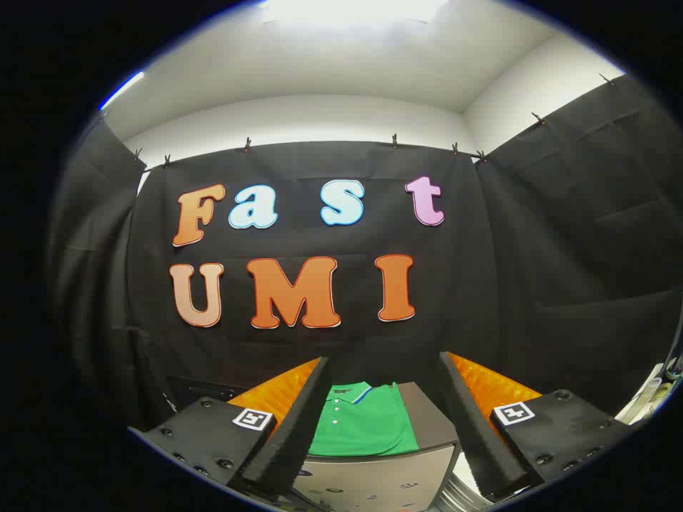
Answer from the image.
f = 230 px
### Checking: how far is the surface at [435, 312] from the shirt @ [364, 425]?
74.7 cm

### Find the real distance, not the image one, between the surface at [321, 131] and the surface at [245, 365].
203.5 cm

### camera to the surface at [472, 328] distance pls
98.2 cm

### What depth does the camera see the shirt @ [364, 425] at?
39.1 cm

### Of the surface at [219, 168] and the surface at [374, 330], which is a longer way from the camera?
the surface at [219, 168]

